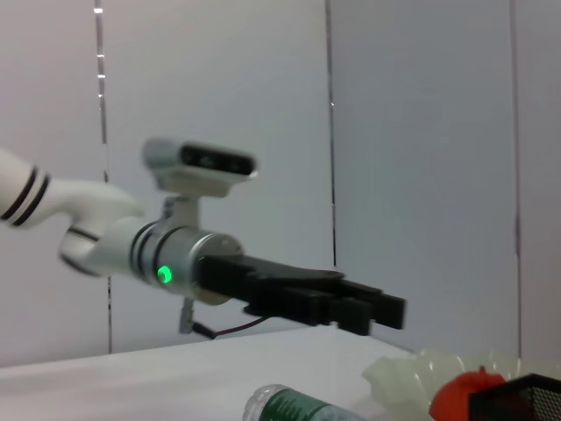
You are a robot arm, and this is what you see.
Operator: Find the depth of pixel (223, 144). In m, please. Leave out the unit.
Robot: 0.918
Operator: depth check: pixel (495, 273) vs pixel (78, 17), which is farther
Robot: pixel (78, 17)
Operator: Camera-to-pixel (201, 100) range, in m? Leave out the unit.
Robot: 0.902
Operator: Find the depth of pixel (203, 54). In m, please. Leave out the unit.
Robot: 0.903
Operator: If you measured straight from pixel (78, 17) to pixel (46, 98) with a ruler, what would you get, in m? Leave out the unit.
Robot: 0.137
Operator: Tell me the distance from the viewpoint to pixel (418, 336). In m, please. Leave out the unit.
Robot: 0.807
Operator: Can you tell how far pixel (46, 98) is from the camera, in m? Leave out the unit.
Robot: 0.812
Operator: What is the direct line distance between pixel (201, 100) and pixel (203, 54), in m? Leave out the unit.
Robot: 0.077
